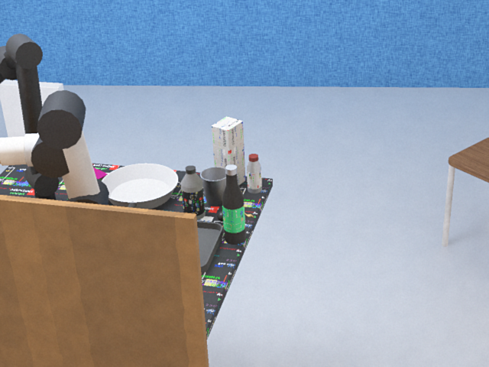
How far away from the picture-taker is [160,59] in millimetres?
5571

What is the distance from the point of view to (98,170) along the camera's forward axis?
2.657 m

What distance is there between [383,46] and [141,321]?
12.396 ft

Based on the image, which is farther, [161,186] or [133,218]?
[161,186]

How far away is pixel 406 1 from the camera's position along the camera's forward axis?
5184mm

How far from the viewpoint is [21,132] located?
450.7cm

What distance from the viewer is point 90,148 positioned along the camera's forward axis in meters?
4.892

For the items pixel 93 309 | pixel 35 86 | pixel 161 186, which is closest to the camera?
pixel 93 309

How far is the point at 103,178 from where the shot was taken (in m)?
2.577

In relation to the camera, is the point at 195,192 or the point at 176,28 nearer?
the point at 195,192

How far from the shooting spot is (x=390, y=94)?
538.5 centimetres

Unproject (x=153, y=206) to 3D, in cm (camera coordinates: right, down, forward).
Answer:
(-27.5, 6.8, 248.7)

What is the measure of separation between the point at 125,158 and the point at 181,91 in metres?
0.975

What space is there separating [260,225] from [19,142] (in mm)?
2166

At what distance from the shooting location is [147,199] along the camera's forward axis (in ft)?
8.309

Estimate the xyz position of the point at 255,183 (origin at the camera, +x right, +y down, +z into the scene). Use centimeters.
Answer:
(3.4, 0.1, 253.1)

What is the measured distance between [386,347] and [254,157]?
119.6 centimetres
